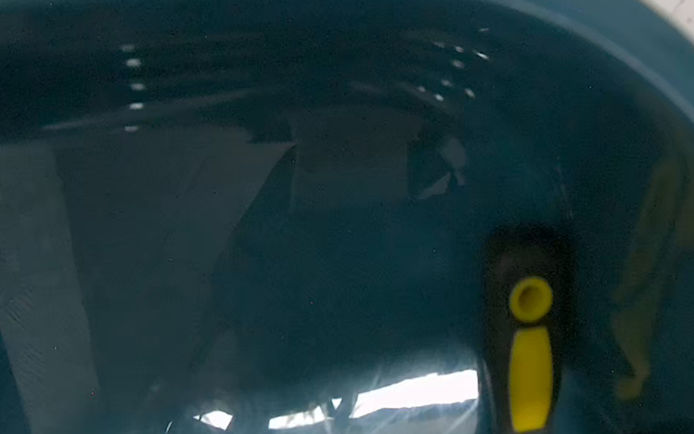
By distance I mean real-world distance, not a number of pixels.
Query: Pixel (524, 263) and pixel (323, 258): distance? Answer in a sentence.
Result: The distance from pixel (524, 263) to pixel (323, 258) is 0.040m.
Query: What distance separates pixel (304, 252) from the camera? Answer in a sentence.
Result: Relative to the camera, pixel (304, 252) sits at a depth of 0.115m.
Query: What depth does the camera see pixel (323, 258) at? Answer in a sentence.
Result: The range from the camera to pixel (323, 258) is 0.115m.
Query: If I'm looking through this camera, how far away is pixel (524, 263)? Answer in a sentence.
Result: The scene depth at pixel (524, 263) is 0.100m.
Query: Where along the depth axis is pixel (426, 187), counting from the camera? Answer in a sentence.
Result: The scene depth at pixel (426, 187) is 0.110m.
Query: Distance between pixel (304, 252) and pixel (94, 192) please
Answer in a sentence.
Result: The distance of pixel (304, 252) from pixel (94, 192) is about 0.038m.
